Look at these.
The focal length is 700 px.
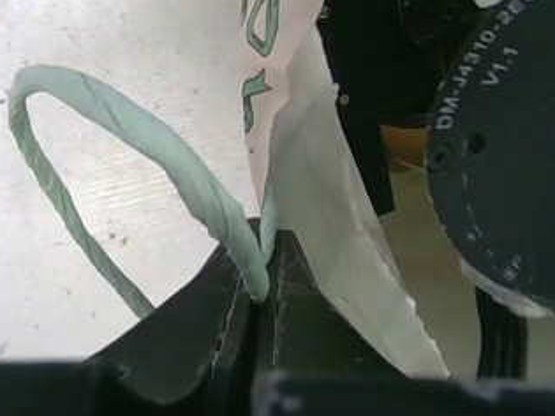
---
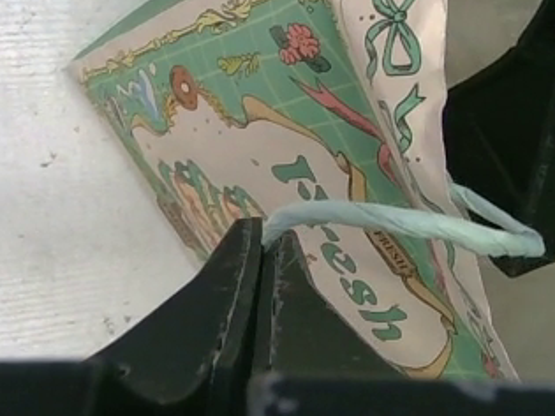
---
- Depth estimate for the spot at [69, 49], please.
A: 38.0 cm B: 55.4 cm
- A
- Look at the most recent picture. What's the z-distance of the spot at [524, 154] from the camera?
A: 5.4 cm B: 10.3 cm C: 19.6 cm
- C
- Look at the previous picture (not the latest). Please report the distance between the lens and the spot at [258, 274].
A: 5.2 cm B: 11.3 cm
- B
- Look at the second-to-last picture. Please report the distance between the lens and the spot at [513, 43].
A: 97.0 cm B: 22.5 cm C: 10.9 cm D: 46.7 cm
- C
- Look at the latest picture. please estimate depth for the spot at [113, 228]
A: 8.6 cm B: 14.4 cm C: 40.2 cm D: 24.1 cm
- C
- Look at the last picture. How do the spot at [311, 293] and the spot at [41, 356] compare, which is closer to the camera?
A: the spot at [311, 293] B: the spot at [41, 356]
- A
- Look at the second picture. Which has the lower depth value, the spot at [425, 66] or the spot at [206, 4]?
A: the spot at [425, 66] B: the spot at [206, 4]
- A
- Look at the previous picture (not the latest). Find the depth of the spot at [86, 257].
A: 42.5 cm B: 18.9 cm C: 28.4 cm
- A
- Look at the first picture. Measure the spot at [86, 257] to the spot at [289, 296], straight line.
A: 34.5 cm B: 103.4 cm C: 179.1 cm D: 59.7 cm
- A
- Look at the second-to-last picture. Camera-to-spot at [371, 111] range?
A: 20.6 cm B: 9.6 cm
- A
